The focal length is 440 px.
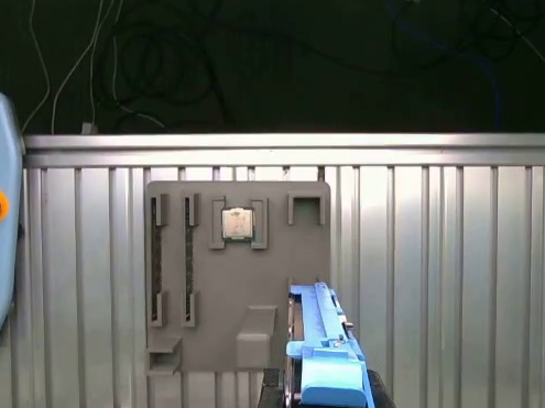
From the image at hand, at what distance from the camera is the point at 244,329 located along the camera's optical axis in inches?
14.95

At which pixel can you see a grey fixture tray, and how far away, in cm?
[274, 260], 48.9 cm

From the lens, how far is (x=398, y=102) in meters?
1.335

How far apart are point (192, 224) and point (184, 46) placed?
1.040 meters

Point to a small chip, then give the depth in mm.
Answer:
[238, 222], 481 mm

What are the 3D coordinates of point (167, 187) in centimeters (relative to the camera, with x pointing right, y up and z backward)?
(-11.6, 1.8, -49.5)

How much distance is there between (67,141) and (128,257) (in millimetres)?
151

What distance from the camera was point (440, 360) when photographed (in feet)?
1.603

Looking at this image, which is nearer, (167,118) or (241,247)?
(241,247)

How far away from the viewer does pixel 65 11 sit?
1.390 metres

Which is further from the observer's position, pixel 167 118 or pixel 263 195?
pixel 167 118

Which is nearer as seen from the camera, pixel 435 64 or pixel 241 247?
pixel 241 247

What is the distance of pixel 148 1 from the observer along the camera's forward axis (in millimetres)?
1372

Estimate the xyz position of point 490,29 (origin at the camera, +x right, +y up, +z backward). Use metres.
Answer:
(0.673, 0.540, -1.319)

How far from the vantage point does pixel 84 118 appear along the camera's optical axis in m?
1.382

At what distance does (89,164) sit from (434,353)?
45.4 centimetres

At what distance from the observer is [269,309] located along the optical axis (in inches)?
19.03

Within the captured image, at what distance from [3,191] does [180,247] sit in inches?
7.70

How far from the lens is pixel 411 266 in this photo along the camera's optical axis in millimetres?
492
